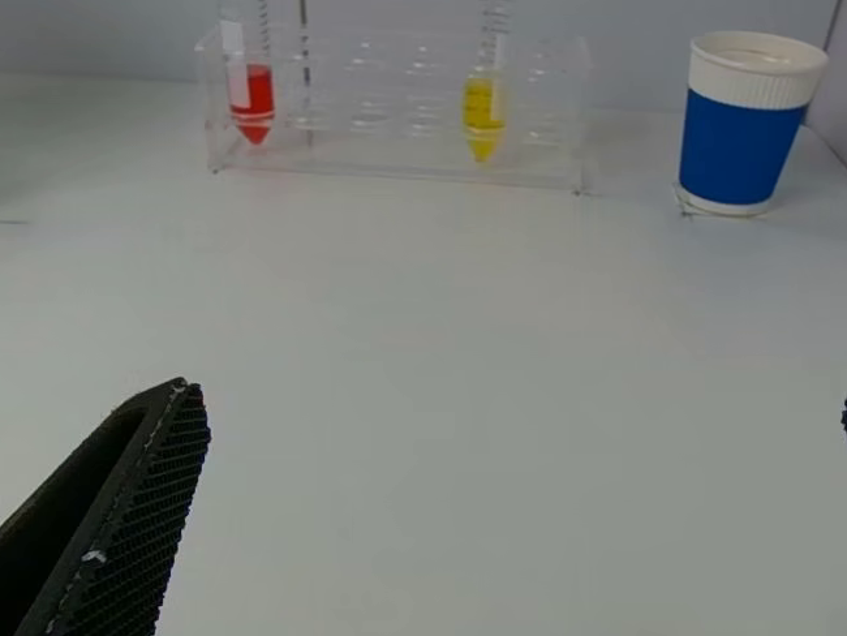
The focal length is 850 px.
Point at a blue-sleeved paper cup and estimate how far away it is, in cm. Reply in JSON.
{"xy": [752, 74], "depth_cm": 45.7}
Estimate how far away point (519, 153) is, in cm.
53.8
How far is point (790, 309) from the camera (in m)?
0.428
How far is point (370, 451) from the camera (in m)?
0.325
